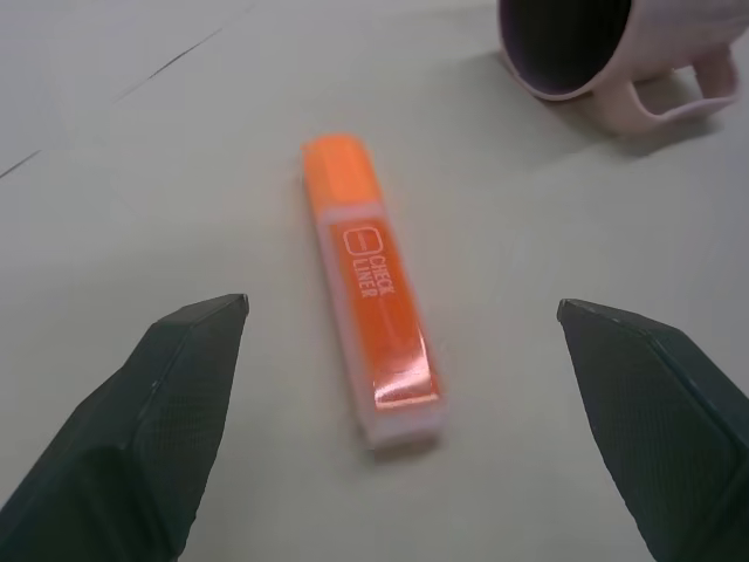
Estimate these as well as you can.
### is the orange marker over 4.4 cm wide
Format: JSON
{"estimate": false}

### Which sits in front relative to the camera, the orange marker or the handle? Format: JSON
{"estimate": "orange marker"}

